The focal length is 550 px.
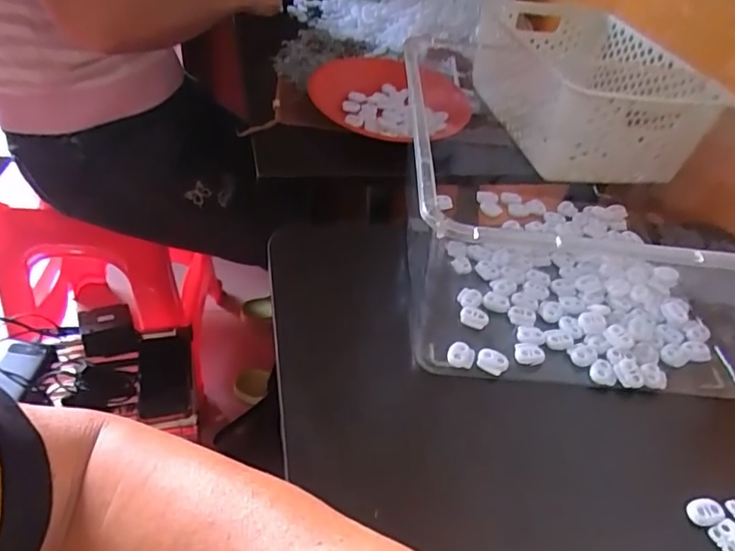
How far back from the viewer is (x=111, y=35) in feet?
2.125

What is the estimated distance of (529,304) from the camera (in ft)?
1.483

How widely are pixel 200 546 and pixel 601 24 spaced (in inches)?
34.05

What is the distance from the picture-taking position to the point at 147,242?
87.7cm

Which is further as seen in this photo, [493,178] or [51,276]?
[51,276]

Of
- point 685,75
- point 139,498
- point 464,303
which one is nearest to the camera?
point 139,498

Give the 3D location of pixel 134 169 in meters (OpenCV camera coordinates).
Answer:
(-0.336, -0.153, 0.791)

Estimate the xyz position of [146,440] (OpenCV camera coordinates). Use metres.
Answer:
(-0.123, 0.091, 0.304)

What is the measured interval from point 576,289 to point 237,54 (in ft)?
1.955

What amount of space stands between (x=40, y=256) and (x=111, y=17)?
1.474 feet

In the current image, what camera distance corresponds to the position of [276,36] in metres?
0.798

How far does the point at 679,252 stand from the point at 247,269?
4.079 feet

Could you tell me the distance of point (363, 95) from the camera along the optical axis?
683mm

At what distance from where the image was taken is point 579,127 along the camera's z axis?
1.888 ft

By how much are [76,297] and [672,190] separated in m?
1.342

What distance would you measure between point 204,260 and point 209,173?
1.826ft

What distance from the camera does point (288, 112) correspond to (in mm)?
653

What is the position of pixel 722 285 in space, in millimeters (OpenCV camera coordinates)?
(320, 9, 489)

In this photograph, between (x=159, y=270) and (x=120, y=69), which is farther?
(x=159, y=270)

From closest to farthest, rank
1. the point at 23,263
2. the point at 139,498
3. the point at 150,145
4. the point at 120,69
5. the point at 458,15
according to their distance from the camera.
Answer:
1. the point at 139,498
2. the point at 120,69
3. the point at 150,145
4. the point at 23,263
5. the point at 458,15

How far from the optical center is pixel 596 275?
1.602 feet

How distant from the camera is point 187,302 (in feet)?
4.512

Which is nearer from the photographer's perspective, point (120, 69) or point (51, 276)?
point (120, 69)
